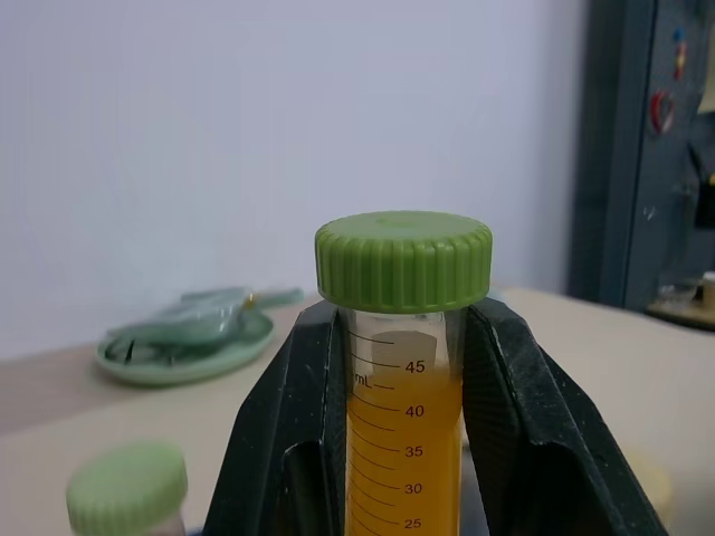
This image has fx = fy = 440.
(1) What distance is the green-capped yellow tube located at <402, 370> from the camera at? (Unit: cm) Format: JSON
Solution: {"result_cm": 8.4}
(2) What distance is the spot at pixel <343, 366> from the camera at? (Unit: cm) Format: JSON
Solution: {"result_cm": 8.9}
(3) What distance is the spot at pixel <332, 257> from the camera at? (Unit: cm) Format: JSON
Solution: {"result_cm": 7.6}
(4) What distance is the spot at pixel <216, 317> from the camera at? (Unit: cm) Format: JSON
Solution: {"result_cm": 48.4}
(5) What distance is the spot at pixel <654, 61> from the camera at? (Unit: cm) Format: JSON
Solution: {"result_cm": 101.4}
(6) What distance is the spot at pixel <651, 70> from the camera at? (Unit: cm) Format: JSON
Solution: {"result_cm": 101.4}
